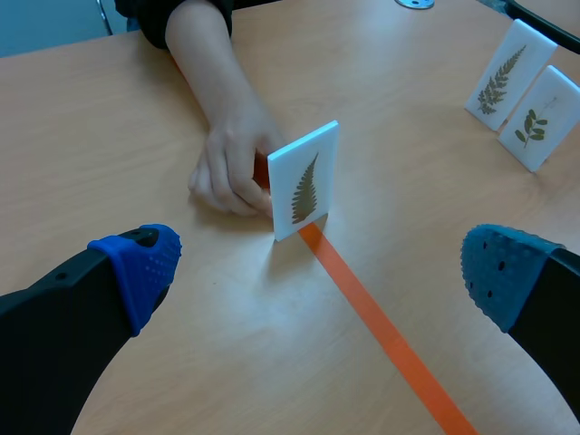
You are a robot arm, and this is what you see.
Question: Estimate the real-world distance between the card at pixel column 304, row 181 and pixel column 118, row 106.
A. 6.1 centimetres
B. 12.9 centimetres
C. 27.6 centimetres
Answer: C. 27.6 centimetres

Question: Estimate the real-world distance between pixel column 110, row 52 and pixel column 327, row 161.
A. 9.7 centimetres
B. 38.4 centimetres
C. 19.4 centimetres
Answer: B. 38.4 centimetres

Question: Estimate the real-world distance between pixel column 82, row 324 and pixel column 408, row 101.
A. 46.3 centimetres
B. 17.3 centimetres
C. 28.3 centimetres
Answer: A. 46.3 centimetres

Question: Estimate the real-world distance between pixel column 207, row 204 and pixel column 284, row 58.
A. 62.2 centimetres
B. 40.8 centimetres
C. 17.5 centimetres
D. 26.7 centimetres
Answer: D. 26.7 centimetres

